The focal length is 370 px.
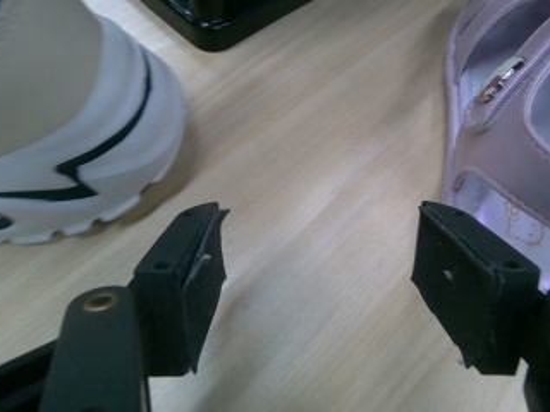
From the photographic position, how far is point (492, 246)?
0.249 feet

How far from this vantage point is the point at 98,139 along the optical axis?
117 millimetres

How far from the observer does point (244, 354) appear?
0.122 meters

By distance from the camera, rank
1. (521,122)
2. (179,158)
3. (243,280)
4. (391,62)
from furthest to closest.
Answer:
(391,62), (179,158), (243,280), (521,122)

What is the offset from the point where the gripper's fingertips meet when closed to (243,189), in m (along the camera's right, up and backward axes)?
(-0.025, 0.014, -0.037)

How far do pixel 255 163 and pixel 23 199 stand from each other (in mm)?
82

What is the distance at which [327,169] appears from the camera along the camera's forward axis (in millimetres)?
156

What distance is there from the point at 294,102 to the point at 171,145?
6.5cm

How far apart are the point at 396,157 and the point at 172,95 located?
0.311 feet

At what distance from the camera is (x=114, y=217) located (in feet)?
0.444

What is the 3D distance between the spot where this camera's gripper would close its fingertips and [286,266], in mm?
28

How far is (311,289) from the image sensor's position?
0.132m

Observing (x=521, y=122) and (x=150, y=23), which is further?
(x=150, y=23)

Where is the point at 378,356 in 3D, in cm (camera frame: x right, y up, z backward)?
(3.4, -5.0, -12.2)

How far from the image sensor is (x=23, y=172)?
11.2 cm

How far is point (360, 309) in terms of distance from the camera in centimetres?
12.9

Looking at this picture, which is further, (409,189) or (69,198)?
(409,189)

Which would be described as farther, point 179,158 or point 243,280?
point 179,158

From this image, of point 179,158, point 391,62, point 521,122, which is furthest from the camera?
point 391,62

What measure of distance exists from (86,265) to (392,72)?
161 millimetres

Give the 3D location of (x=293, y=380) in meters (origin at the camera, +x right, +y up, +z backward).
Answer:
(0.006, -0.056, -0.119)

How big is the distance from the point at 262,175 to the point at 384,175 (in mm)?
51

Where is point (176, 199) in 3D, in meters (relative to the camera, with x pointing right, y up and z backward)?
(-0.039, 0.002, -0.147)

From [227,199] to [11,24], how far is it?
0.084m

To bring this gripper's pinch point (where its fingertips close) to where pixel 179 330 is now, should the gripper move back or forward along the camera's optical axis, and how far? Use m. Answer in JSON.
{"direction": "back", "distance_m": 0.042}

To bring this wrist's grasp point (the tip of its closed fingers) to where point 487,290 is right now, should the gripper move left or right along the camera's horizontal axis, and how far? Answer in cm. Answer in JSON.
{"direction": "right", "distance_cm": 2.8}

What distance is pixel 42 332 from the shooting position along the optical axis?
0.123 meters
